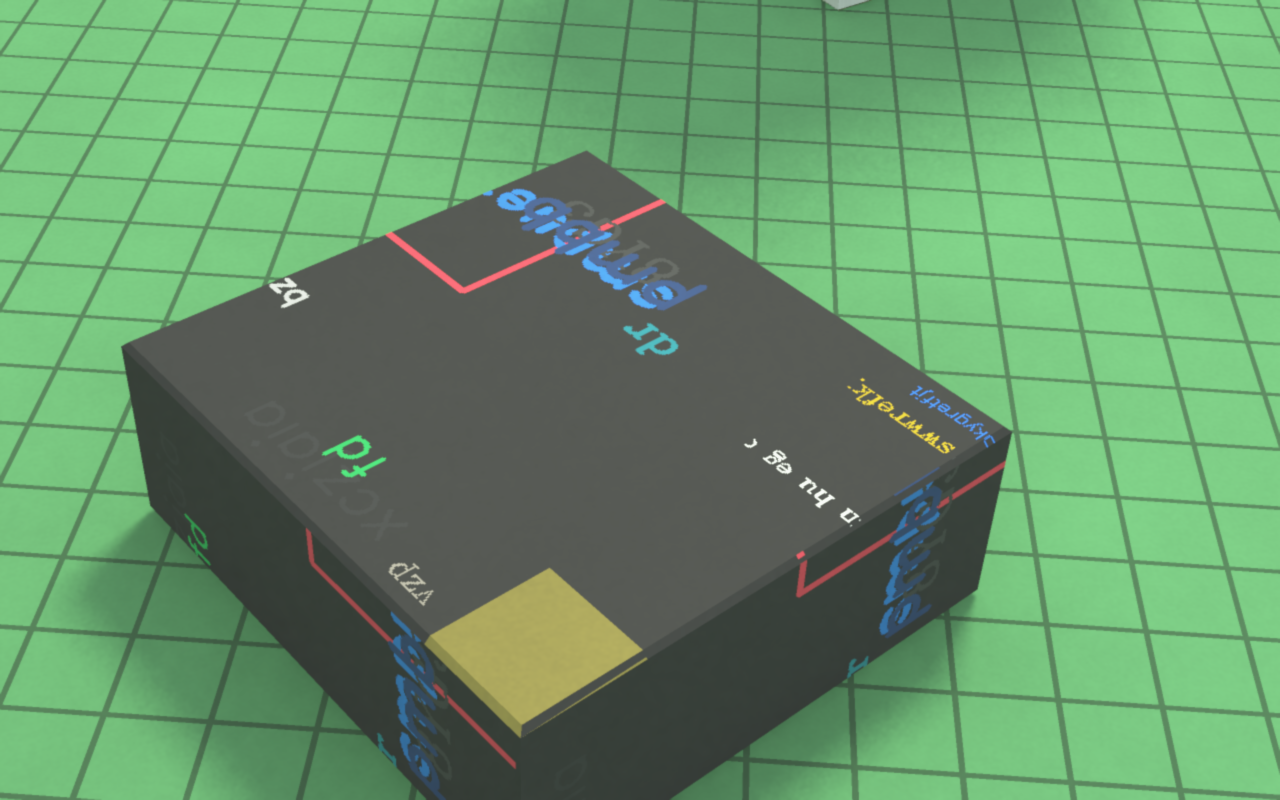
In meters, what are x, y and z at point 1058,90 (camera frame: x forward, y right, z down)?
(0.355, 0.082, -0.060)

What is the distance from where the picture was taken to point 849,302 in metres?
0.298

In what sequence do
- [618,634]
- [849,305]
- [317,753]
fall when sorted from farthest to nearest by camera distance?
1. [849,305]
2. [317,753]
3. [618,634]

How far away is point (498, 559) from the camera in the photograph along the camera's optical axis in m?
0.207

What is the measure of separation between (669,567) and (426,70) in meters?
0.173

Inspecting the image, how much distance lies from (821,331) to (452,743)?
76mm

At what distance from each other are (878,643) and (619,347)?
0.167 feet

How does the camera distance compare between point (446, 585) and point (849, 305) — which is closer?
point (446, 585)

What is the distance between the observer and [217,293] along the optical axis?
294 millimetres

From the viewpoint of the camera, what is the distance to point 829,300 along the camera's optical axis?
29.8cm

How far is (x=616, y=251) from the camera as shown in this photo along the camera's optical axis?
0.255m

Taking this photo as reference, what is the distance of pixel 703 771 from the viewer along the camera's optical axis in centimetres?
22.0

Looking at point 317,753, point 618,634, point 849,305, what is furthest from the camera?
point 849,305

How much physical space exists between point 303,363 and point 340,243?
0.076 metres

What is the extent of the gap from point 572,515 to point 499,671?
0.084 ft

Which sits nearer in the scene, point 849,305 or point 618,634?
point 618,634

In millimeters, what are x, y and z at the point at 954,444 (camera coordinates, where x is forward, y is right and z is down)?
(225, 39, 6)

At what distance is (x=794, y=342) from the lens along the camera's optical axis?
0.240m

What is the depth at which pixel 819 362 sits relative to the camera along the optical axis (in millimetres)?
237

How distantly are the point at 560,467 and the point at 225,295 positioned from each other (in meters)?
0.097

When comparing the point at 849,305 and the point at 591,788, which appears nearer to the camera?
the point at 591,788

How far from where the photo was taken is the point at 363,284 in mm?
247

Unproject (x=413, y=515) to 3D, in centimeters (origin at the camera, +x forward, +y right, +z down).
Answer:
(21.2, -2.6, 1.3)
